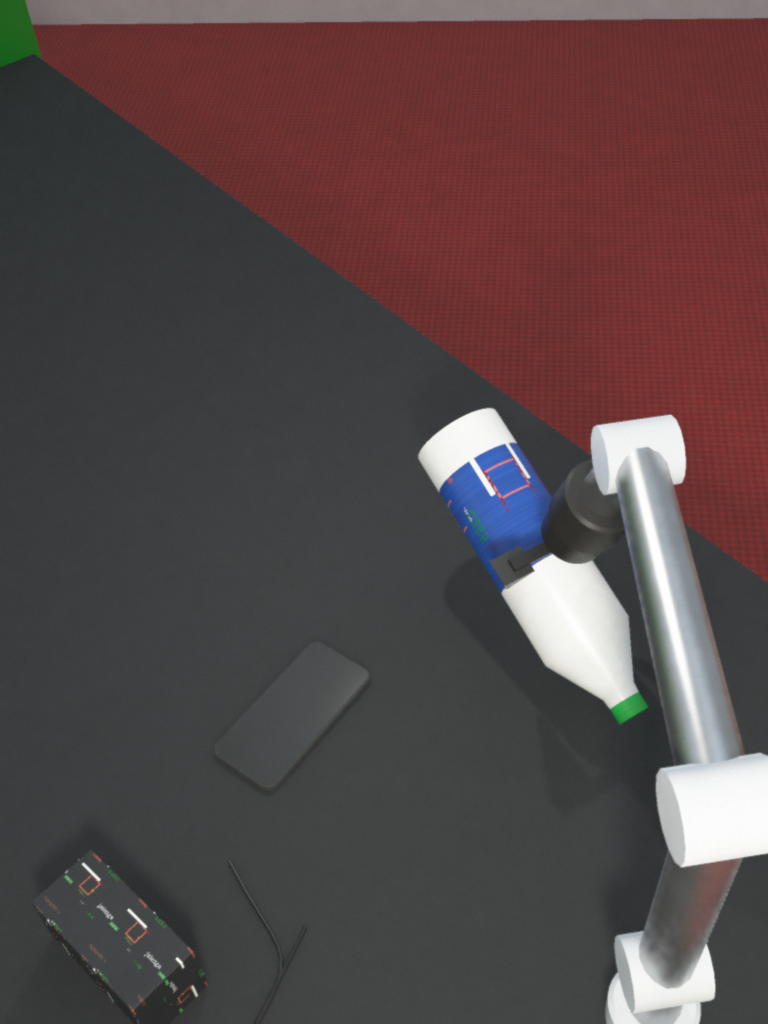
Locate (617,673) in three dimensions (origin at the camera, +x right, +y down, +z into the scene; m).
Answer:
(0.207, 0.144, 1.086)

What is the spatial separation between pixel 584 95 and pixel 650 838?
2.682 m

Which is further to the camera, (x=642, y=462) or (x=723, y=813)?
(x=642, y=462)

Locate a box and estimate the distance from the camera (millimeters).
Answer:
[120, 942], 956 millimeters

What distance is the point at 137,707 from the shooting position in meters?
1.186

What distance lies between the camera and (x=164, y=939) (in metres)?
0.955

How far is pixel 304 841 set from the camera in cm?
107.9

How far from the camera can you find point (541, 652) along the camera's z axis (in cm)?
110.7

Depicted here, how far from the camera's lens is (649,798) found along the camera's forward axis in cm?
108.5

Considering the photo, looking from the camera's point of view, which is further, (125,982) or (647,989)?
(125,982)

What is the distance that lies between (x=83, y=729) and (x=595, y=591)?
503 millimetres

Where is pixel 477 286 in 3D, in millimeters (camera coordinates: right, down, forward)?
(213, -515, 2788)

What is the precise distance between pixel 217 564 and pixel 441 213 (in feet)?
6.199

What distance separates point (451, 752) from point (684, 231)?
2.061 m

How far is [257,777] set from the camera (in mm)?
1116

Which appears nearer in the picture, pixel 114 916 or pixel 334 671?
pixel 114 916

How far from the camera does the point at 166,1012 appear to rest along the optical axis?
0.965 metres

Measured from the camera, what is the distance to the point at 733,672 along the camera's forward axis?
3.832 feet
